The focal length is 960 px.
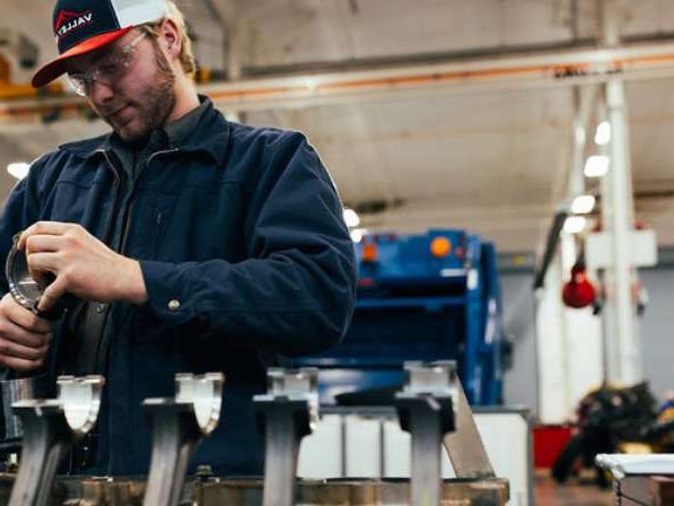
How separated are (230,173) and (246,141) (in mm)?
61

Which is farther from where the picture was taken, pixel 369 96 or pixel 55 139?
pixel 55 139

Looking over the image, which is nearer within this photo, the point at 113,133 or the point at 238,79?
the point at 113,133

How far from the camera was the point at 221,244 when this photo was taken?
115 cm

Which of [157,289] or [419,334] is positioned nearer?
[157,289]

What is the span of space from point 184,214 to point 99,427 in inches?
10.7

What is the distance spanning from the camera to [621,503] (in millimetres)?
1276

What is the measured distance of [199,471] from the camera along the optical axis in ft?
2.90

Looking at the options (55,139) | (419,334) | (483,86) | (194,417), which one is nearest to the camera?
(194,417)

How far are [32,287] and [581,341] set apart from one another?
43.3 feet

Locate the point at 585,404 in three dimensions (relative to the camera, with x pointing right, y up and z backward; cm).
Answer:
(183, -112, -727)

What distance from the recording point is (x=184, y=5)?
153cm

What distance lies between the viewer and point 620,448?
595 centimetres

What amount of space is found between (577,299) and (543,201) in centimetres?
519

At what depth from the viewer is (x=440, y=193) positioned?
40.1ft

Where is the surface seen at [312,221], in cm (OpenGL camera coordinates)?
(-3, 3, -107)

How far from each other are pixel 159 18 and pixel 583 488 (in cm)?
679

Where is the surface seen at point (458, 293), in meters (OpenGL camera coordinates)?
(0.62, -0.20, -4.95)

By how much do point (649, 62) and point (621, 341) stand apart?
1859mm

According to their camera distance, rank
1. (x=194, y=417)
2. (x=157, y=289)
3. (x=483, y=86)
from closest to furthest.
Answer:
(x=194, y=417) < (x=157, y=289) < (x=483, y=86)

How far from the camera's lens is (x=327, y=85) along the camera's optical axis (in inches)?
265

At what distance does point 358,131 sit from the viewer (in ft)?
31.8

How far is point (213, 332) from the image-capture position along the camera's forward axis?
986 millimetres
